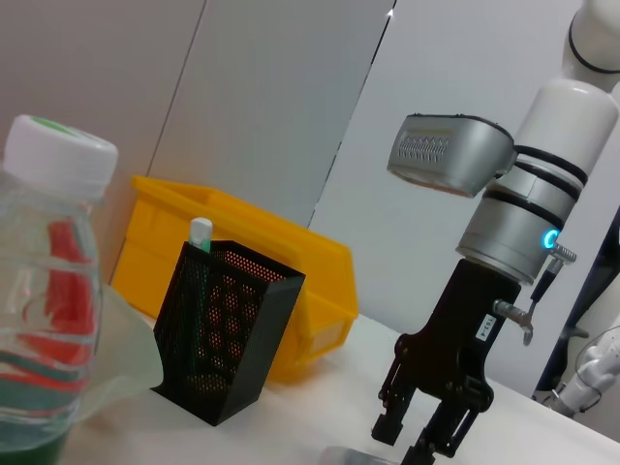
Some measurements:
Input: Which of the surface at x=222, y=15 and the surface at x=32, y=250 is the camera farther from?
Output: Probably the surface at x=222, y=15.
Input: Please determine how far apart the surface at x=282, y=284 and the surface at x=518, y=333 are.
Output: Just about 53.3 cm.
Input: Camera distance of the surface at x=51, y=151?
Output: Estimated at 17.4 cm.
Input: Which is the closer of the two, the surface at x=282, y=284 or the surface at x=542, y=334?
Output: Going with the surface at x=282, y=284.
Input: Which has the larger depth value, the surface at x=209, y=435 or the surface at x=518, y=333?
Output: The surface at x=518, y=333 is deeper.
